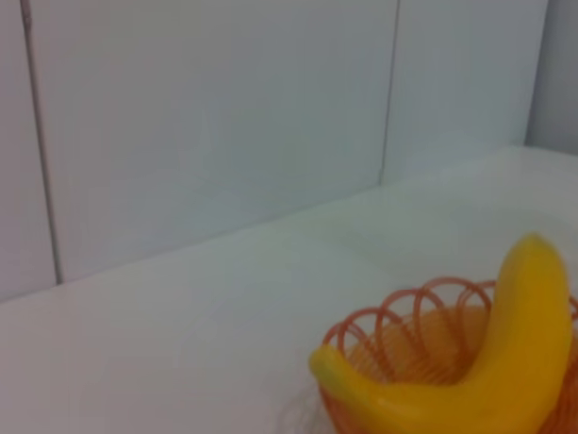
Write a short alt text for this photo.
Yellow banana in an orange woven basket on a white surface
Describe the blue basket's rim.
The basket is orange-red, not blue; its rim is looped.
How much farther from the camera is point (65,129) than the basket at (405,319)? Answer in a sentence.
Taking the basket at (405,319) as the reference, point (65,129) is farther away by 6.7 cm.
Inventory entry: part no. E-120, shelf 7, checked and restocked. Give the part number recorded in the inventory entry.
E-120
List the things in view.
A banana, a basket, a white surface and pale wall panels
